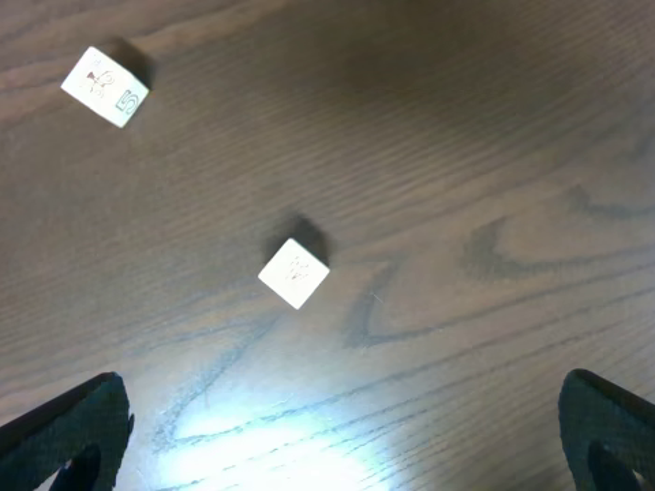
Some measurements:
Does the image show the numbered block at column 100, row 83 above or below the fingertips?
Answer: above
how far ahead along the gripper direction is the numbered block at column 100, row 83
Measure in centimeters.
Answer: ~19.7cm
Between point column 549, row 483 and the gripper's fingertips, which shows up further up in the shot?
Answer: the gripper's fingertips
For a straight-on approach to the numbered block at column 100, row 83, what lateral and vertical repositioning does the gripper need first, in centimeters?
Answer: 13.8cm left, then 5.0cm up
